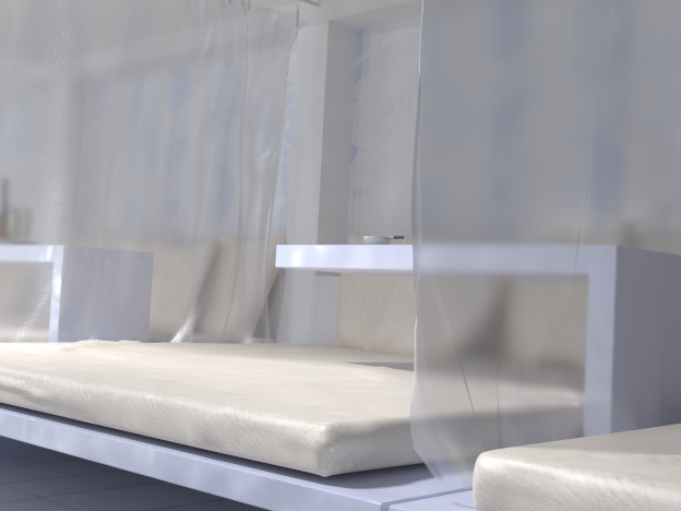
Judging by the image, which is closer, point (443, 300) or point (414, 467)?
point (443, 300)

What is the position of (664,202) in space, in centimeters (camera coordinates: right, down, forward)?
(70, -11, 211)

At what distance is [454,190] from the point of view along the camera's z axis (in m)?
1.60

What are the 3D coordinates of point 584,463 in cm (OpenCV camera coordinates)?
(33, 28, 130)

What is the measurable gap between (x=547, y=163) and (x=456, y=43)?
0.30 metres

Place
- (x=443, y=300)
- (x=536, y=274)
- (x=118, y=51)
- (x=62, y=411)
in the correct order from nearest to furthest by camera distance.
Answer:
(x=443, y=300)
(x=536, y=274)
(x=62, y=411)
(x=118, y=51)

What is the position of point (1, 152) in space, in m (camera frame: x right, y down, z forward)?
(-1.18, -0.36, 3.33)

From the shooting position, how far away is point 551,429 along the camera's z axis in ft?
6.12

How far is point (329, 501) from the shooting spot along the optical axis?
1526mm

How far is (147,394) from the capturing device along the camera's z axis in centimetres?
190

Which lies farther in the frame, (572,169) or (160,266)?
(160,266)

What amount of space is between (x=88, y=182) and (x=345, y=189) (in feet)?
4.44

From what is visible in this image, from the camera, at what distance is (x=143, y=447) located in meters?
1.86

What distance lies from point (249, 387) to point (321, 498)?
569 millimetres

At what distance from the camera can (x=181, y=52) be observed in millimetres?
3914

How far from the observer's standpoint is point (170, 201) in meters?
3.85

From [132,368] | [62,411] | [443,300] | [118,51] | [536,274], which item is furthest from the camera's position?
[118,51]

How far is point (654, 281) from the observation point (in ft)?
6.81

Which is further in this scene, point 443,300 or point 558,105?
point 558,105

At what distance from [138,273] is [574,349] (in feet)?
7.43

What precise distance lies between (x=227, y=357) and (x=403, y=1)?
76.3 inches

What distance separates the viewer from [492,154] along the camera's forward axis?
65.8 inches

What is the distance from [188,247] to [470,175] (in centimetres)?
252
